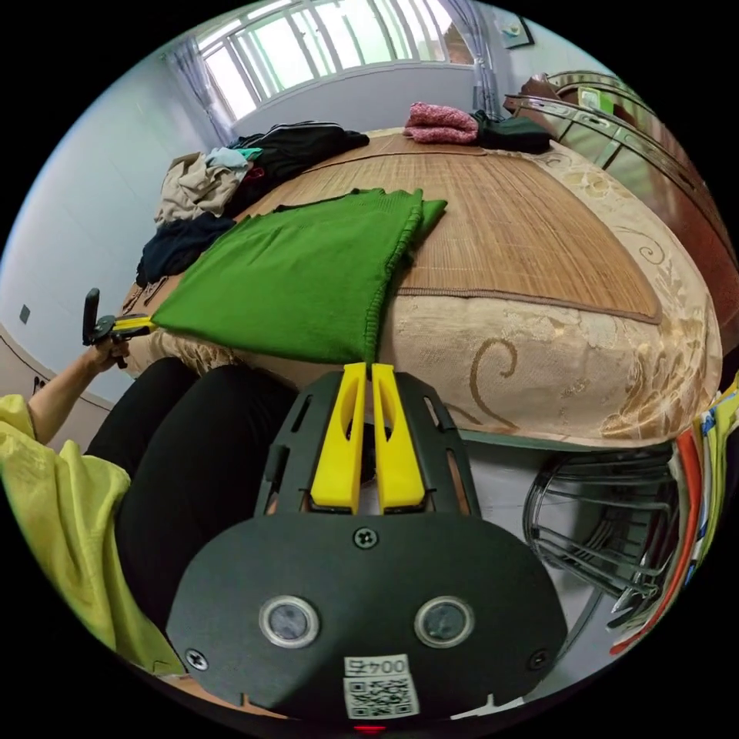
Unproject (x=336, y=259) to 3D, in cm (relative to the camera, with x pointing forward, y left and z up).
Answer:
(24.6, 4.5, 14.7)

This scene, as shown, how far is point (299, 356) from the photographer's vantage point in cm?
23.7

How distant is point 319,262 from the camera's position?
0.831 ft

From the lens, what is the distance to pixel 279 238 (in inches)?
13.17

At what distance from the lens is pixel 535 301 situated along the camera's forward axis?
0.623ft

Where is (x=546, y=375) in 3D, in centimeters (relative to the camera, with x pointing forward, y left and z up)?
(18.7, -19.1, 0.0)

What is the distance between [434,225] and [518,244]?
0.131 meters

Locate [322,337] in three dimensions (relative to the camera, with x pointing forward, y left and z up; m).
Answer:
(0.220, 0.052, 0.040)

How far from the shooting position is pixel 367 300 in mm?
208

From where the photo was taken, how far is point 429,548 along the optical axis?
1.63 inches

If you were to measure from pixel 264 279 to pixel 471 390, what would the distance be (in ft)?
1.048

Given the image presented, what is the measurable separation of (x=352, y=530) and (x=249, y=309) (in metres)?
0.309

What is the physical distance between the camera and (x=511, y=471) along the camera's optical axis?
60.7 cm

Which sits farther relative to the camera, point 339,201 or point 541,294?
point 339,201

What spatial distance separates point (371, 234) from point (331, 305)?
0.120 metres

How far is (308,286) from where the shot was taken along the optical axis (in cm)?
24.5

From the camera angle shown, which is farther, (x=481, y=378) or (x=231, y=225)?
(x=231, y=225)

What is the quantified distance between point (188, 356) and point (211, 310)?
5.71 inches

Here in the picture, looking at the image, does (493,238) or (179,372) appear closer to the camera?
(493,238)

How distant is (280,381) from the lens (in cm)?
30.3

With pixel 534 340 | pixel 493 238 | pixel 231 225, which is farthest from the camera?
pixel 231 225

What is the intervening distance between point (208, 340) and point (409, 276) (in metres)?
0.332

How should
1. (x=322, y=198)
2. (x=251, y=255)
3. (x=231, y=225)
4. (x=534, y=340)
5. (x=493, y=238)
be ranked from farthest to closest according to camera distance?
1. (x=231, y=225)
2. (x=322, y=198)
3. (x=251, y=255)
4. (x=493, y=238)
5. (x=534, y=340)
